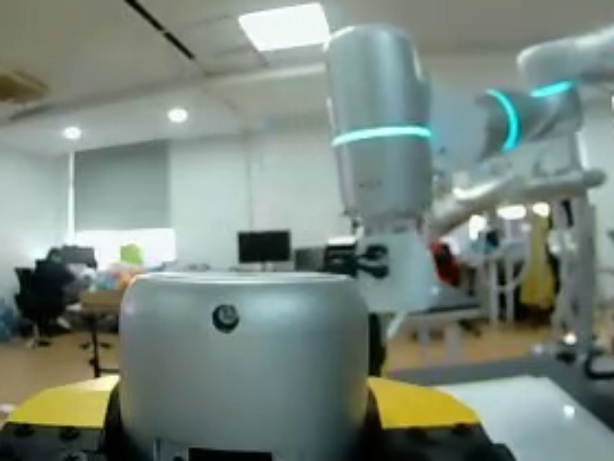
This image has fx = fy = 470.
- Give an estimate of the distance between pixel (463, 262) and pixel (163, 251). (in feet)
- 10.9 ft.
- Find the distance between pixel (463, 262) and the camera. (in feet)
- 14.6 ft.
- I'd like the distance from the camera to pixel (51, 376). (in feet)
- 10.6 ft.
- Say the depth of pixel (73, 47). (in feet)
- 10.2 ft.
- distance from pixel (527, 343) to pixel (382, 152)? (in feet)
- 11.4 ft.
- How far is it from pixel (73, 47) over to pixel (51, 376)? (in feet)
- 8.8 ft.
- How far is pixel (163, 251) from me, looking through this camera? (in feet)
- 17.1 ft.
